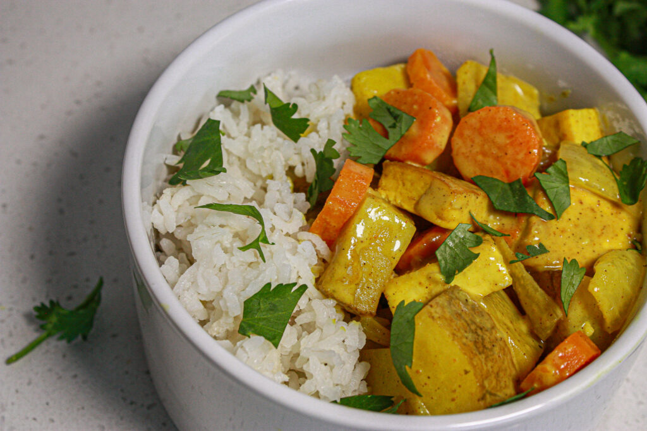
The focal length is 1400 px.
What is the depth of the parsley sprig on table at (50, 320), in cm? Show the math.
Endpoints: (5, 363), (103, 278)
Physical size ≈ 3.9 cm
Size in pixels = √((103 - 5)² + (363 - 278)²) = 130 px
Depth = focal length × physical size / size in pixels = 1400 × 3.9 / 130 = 42.0 cm
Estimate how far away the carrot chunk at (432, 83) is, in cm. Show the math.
Endpoints: (416, 49), (456, 115)
Physical size ≈ 2.3 cm
Size in pixels = √((456 - 416)² + (115 - 49)²) = 77 px
Depth = focal length × physical size / size in pixels = 1400 × 2.3 / 77 = 41.8 cm
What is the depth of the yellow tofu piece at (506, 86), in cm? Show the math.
Endpoints: (457, 88), (538, 91)
Physical size ≈ 2.5 cm
Size in pixels = √((538 - 457)² + (91 - 88)²) = 81 px
Depth = focal length × physical size / size in pixels = 1400 × 2.5 / 81 = 43.2 cm
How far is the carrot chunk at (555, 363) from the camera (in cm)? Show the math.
Endpoints: (521, 391), (591, 341)
Physical size ≈ 2.2 cm
Size in pixels = √((591 - 521)² + (391 - 341)²) = 86 px
Depth = focal length × physical size / size in pixels = 1400 × 2.2 / 86 = 35.8 cm
